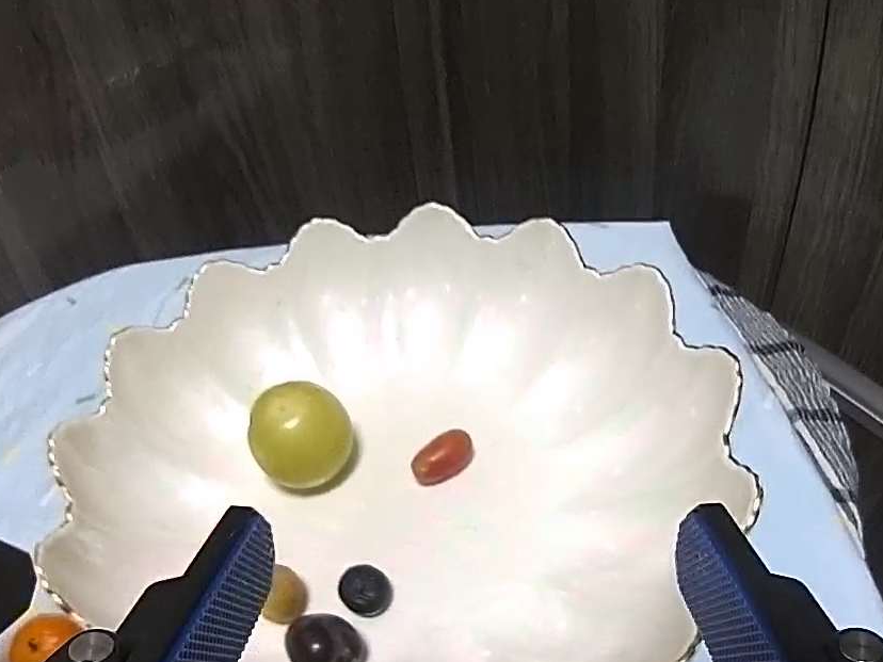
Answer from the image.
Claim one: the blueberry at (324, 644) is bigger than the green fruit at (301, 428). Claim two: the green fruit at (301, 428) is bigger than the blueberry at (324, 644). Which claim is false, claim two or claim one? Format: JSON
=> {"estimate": "claim one"}
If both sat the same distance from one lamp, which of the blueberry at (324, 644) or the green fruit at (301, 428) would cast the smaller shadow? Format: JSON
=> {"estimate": "the blueberry"}
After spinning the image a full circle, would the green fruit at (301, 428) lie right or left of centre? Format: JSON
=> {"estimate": "left"}
